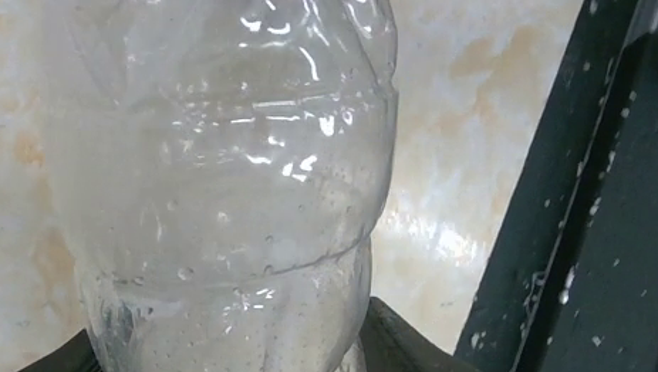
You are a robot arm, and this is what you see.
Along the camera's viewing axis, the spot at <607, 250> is 31.4 centimeters out.
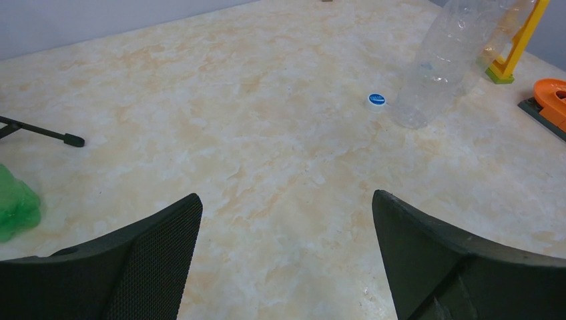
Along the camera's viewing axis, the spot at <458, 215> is 34.3 centimeters out.
